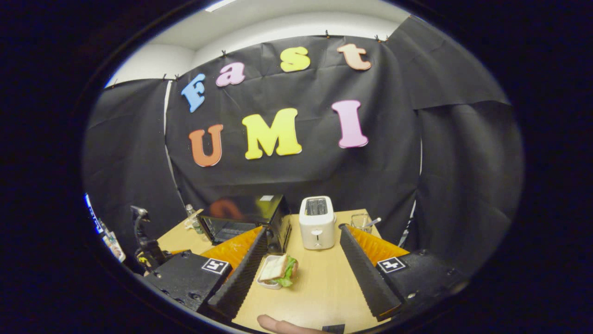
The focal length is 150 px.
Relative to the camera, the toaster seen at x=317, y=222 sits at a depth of 46 centimeters.
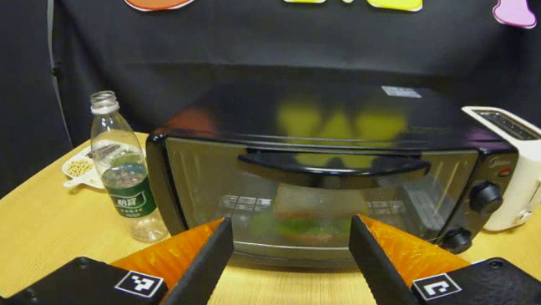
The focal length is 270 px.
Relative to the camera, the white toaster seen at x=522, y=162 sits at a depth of 20 centimeters.
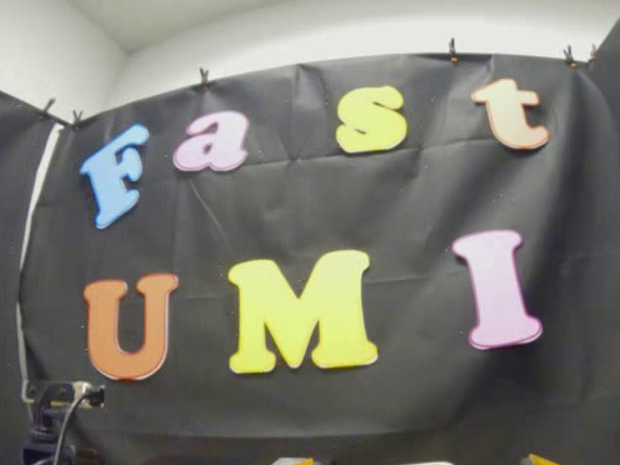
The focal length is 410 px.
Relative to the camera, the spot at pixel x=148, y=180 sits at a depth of 116 centimeters.
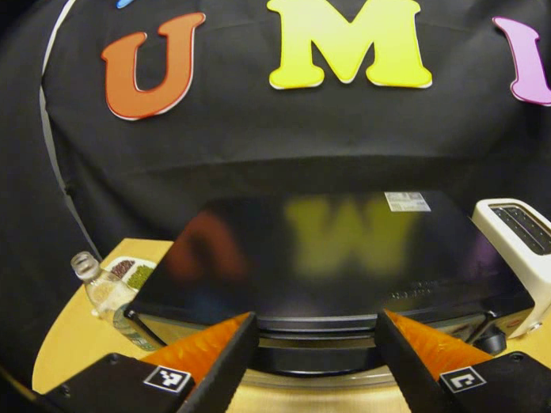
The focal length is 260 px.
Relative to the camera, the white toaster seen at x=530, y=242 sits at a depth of 18 centimeters.
